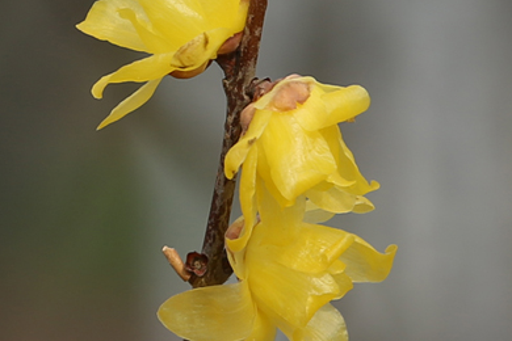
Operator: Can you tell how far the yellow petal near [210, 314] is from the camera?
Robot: Around 0.130 meters.
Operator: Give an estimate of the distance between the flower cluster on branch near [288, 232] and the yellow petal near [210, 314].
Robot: Around 0.012 meters.
